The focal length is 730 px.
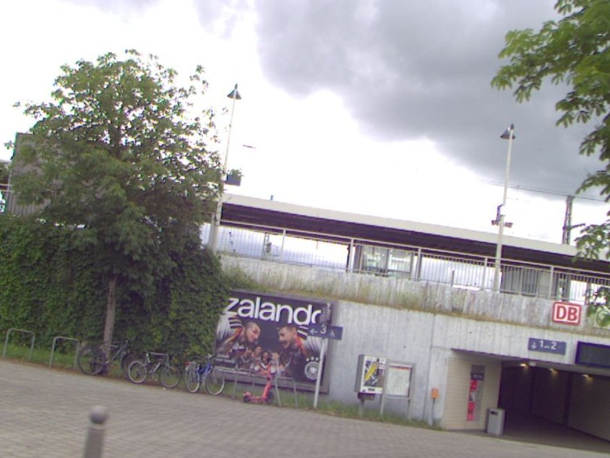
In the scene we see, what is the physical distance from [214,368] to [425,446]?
10.1m

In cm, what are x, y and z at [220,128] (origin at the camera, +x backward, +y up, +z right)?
(-2269, 293, -261)

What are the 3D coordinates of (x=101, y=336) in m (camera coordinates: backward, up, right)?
(-22.39, -3.23, -6.33)

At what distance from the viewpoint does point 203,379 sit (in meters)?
22.4

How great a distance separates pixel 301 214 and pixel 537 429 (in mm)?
15142

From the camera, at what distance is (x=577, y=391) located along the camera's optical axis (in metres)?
30.6

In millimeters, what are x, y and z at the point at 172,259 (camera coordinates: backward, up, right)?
(-22845, -929, -4177)

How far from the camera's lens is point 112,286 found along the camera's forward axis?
21.4 meters

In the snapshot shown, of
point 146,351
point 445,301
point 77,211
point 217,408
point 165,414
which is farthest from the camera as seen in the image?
point 445,301

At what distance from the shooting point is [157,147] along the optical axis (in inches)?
812

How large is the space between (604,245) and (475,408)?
13593 mm

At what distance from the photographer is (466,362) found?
2413cm

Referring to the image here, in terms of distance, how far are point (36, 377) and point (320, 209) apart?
23.9m

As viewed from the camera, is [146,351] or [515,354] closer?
[146,351]

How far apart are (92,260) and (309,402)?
800 cm

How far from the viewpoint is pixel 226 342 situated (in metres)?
22.9

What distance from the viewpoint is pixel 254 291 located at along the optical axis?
23.2 meters

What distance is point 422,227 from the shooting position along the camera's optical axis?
123 ft

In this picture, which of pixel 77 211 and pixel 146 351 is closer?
pixel 77 211

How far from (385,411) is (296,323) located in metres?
3.87

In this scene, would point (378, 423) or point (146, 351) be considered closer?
point (378, 423)

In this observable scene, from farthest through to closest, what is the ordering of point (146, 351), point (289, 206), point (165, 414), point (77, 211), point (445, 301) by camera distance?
1. point (289, 206)
2. point (445, 301)
3. point (146, 351)
4. point (77, 211)
5. point (165, 414)

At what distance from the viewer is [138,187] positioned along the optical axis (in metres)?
18.7
